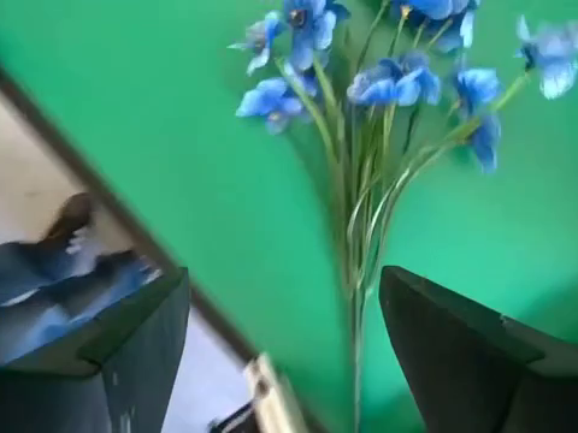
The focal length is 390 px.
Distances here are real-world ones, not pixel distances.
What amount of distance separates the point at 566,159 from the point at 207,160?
0.750ft

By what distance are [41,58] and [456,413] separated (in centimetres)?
34.5

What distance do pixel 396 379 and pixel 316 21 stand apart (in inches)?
9.77

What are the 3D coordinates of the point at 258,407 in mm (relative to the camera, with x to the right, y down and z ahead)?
(-23, 137, 278)

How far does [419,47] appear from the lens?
0.246 m

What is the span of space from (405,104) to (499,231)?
10.3 centimetres

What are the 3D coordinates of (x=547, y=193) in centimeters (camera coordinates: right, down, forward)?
(15.7, -1.4, 25.3)

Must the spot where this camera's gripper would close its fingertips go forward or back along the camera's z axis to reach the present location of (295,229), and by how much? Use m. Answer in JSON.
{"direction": "forward", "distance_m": 0.172}

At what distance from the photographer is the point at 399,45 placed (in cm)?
24.8

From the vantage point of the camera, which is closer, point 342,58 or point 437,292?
point 437,292

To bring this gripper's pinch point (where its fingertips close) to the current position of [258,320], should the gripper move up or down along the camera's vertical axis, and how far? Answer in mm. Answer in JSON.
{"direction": "down", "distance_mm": 62}

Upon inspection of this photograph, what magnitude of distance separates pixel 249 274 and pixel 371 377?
11.6cm

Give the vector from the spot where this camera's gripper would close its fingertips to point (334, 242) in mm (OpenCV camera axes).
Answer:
(31, 0, 169)

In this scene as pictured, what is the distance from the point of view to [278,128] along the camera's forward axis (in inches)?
10.43

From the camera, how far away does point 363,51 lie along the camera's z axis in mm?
252

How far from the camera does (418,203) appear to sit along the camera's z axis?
266 millimetres

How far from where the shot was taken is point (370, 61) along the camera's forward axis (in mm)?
252

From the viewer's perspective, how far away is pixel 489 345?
65 millimetres

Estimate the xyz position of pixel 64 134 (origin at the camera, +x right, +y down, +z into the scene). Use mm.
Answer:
(-178, -66, 292)

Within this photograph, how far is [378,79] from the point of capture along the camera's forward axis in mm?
233

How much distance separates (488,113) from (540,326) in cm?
14.1

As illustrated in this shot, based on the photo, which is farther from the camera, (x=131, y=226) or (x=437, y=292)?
(x=131, y=226)

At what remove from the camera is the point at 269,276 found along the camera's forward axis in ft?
0.956

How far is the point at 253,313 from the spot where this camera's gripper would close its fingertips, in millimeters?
199
